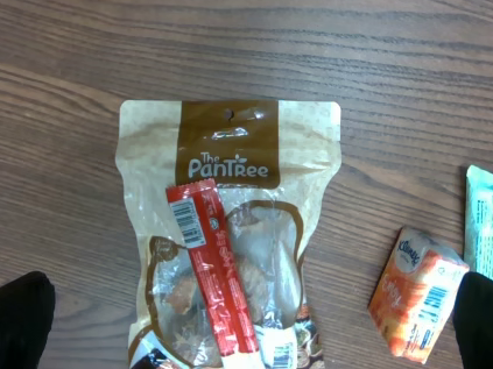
**Suppose an object were set at the exact midpoint of the orange packet located at 411,305 and the tan snack pouch located at 261,146. Would it show up left of the orange packet located at 411,305 in the image?**
yes

**If this photo were turned upside down, would the orange packet located at 411,305 show up to the right or left of the tan snack pouch located at 261,146?**
left

